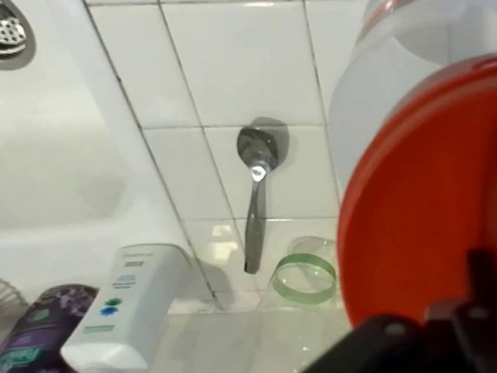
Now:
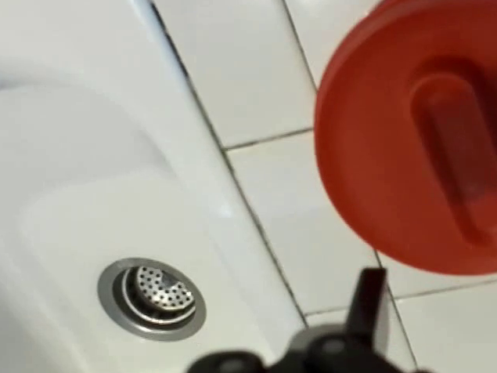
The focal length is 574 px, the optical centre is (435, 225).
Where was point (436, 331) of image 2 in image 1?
[196, 39]
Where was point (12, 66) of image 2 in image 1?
out of view
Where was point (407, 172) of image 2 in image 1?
out of view
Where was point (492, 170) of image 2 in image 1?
out of view
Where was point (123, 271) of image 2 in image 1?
out of view
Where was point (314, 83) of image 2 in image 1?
out of view
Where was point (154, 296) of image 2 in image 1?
out of view
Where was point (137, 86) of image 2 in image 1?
out of view
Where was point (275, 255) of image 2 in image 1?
out of view
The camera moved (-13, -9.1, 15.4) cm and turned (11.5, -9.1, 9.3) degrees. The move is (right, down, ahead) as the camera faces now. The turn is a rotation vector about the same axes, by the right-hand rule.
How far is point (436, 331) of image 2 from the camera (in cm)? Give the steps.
Same point in image 1: (196, 39)
Lens distortion: small
Without the rotation = (196, 39) rotated by (-11.5, 9.1, -9.3) degrees = (288, 196)
Shift in x = 288 - 436 = -148 px
Pixels from centre = 288 - 435 = -147 px
Depth = (focal length · move right - pixels from centre · move ahead) / shift = (574 · (-13) - (-147) · 15.4) / (-148) = (-7462 - (-2263.8)) / (-148) = -5198.2 / (-148) = 35.1 cm
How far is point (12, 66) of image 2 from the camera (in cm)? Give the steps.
Same point in image 1: out of view, so can't triangulate
Estimated depth ≈ 27.2 cm
